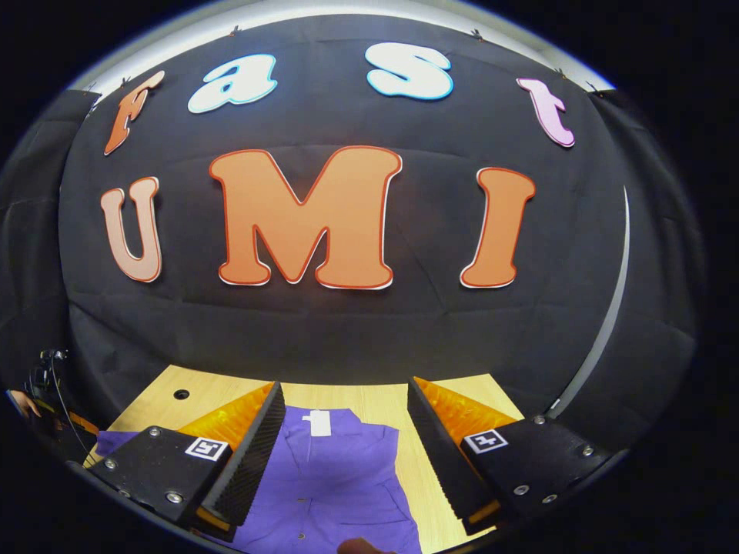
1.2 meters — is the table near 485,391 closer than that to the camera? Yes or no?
Yes.
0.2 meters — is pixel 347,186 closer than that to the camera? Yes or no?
No.
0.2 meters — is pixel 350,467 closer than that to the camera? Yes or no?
No.
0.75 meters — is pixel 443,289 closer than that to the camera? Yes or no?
Yes.
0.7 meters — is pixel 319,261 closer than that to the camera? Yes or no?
Yes.
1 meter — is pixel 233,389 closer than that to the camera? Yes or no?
Yes.
